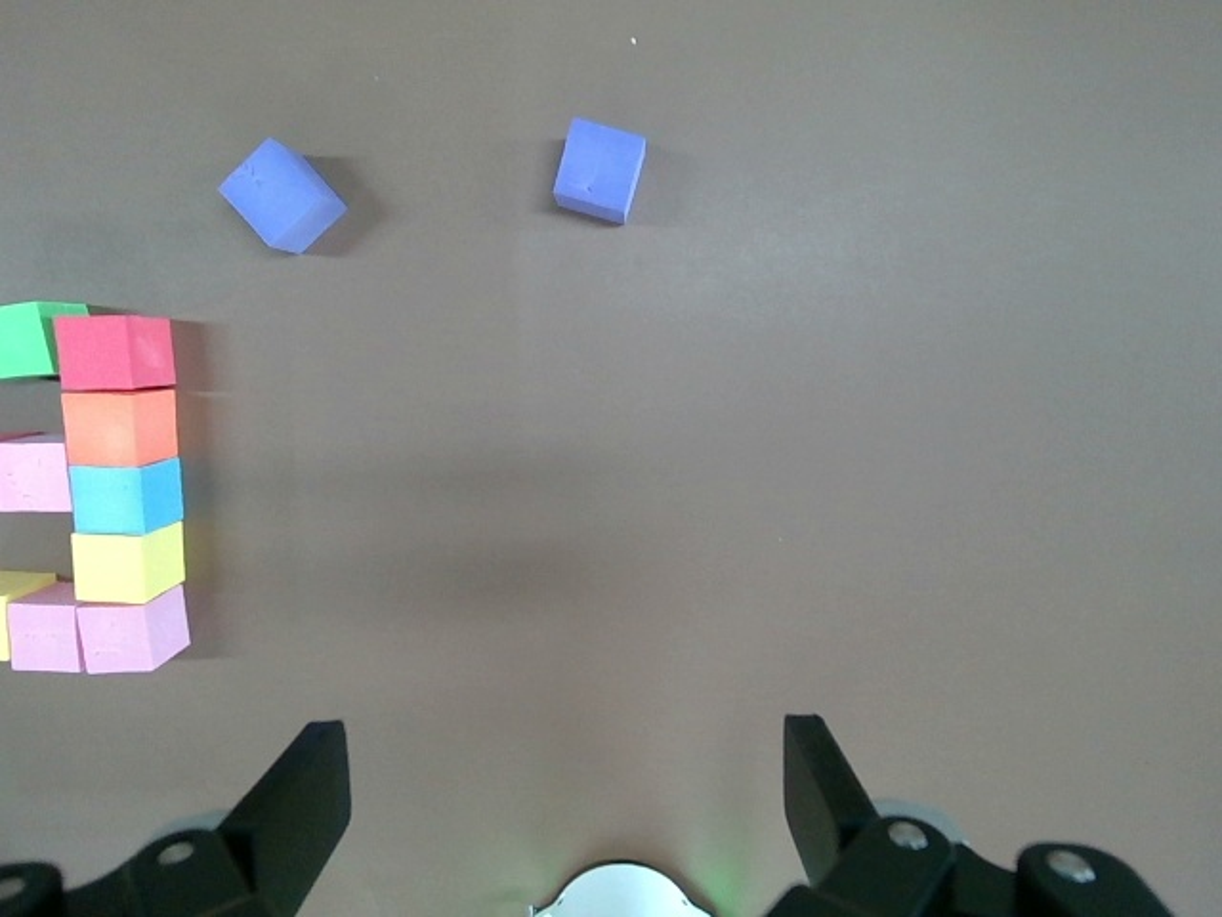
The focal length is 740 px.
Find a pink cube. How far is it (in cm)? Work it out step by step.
Position in the image: (125, 639)
Endpoints: (130, 607), (142, 670)
Apparent span = √((142 - 130)² + (670 - 607)²) = 64 px
Physical span ≈ 5.9 cm
Distance = focal length × physical span / apparent span = 740 × 5.9 / 64 = 68.2 cm
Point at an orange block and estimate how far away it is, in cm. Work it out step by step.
Position in the image: (111, 428)
Endpoints: (118, 395), (121, 466)
Apparent span = √((121 - 118)² + (466 - 395)²) = 71 px
Physical span ≈ 6.0 cm
Distance = focal length × physical span / apparent span = 740 × 6.0 / 71 = 62.5 cm
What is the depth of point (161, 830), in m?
0.744
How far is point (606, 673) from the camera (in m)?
0.709
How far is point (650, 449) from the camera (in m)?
0.672
